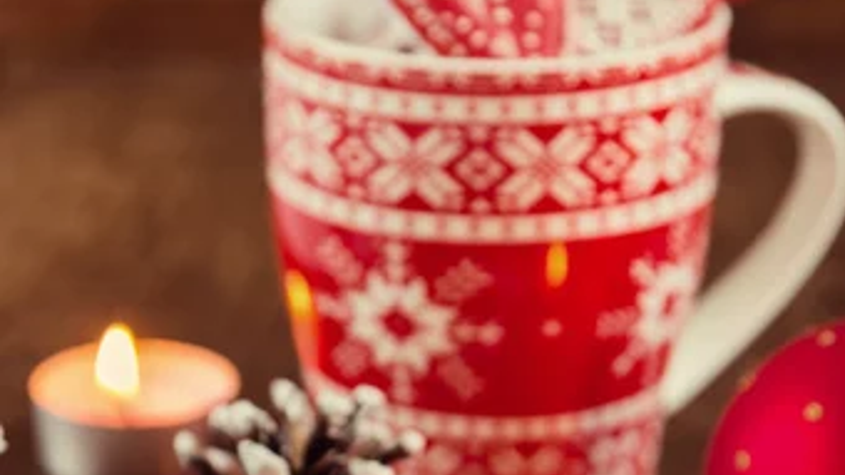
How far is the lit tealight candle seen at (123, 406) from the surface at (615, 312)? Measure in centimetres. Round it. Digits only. 10
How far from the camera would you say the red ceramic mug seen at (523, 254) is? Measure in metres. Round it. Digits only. 0.64
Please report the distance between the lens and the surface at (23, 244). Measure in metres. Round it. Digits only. 0.83
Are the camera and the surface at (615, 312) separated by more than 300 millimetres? yes
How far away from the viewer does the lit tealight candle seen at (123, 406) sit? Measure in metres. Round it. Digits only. 0.68
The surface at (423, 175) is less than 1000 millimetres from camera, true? yes
